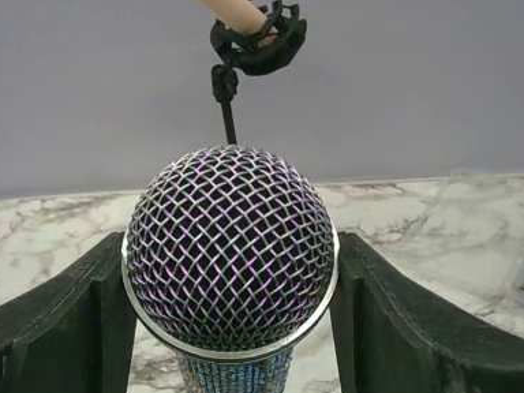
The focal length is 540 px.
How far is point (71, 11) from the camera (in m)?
0.683
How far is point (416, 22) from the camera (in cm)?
66.0
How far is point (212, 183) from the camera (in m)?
0.113
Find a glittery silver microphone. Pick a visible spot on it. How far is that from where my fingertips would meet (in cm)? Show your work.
Where the fingertips would meet: pixel (235, 247), depth: about 14.9 cm
Glittery silver microphone: pixel (231, 244), depth: about 10.6 cm
Ahead = object depth - fingertip depth = 10.6 - 14.9 = -4.3 cm
Right of the fingertips: about 0.1 cm
Down from the fingertips: about -0.6 cm
Distance = sqrt(ahead^2 + right^2 + down^2) = sqrt((-4.3)^2 + 0.1^2 + (-0.6)^2) = 4.3 cm
